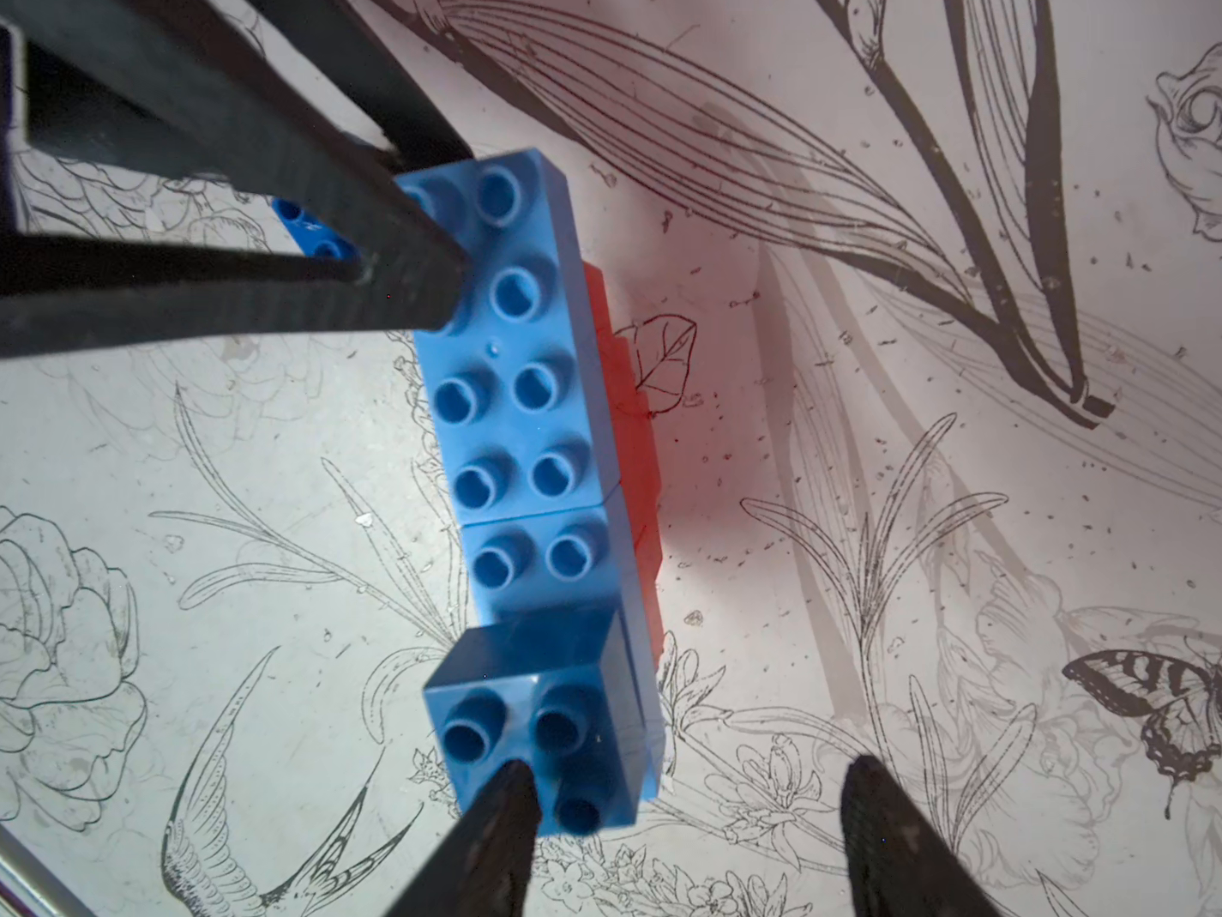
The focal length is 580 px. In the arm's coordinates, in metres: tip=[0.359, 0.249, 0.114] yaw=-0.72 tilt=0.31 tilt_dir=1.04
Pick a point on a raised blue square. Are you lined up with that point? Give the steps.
Raised blue square: pixel (538, 716)
Where the gripper would land: (711, 570)
Gap right in the image ≈ -0.025 m
Gap up in the image ≈ 0.012 m, after correcting for the viewing angle (in raw pixels, the point is below the landing spot)
Image right, in the arm's axes = (cos(yaw), sin(yaw)) = (cos(-0.72), sin(-0.72)) = (0.752, -0.659)
Image up, in the arm's axes = (-sin(yaw), cos(yaw)) = (0.659, 0.752)
Move = gap right * image right + gap up * image up = -0.025 * (0.752, -0.659) + 0.012 * (0.659, 0.752) = (-0.011, 0.025) m
Target = tip + move = (0.359, 0.249) + (-0.011, 0.025) = (0.348, 0.274) m
Length of the move = sqrt((-0.011)^2 + 0.025^2) = 0.027 m
Lined up (within 0.02 m)? 0.027 >= 0.02, so no
